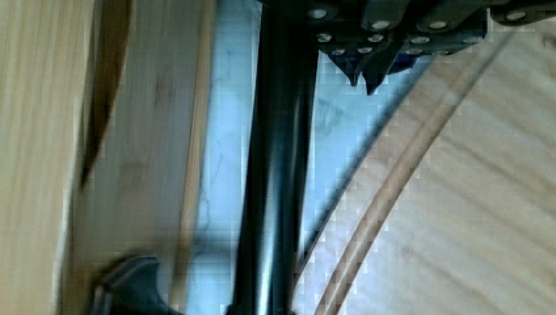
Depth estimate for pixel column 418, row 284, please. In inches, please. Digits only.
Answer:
7.9
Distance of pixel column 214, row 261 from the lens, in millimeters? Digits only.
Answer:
213
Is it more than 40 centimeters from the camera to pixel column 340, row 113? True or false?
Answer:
false
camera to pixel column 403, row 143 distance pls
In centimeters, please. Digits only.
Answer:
20.7
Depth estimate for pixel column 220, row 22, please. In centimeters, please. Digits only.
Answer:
22.2
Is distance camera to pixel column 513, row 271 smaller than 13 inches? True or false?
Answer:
true
